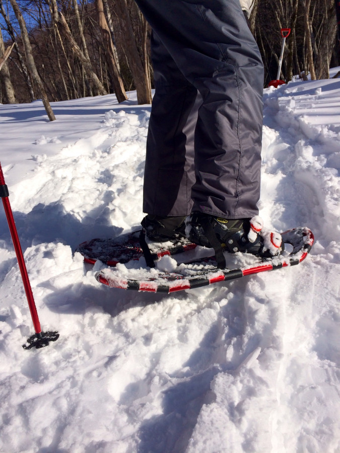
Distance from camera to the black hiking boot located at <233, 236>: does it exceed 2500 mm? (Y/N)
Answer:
N
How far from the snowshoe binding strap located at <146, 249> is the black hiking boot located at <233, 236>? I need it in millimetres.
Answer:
301
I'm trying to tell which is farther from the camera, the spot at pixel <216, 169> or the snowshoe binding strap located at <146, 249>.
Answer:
snowshoe binding strap located at <146, 249>
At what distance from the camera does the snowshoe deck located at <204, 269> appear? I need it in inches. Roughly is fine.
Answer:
51
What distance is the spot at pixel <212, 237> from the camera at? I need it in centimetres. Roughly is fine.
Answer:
124
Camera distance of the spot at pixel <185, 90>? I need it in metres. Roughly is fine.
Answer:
1.31
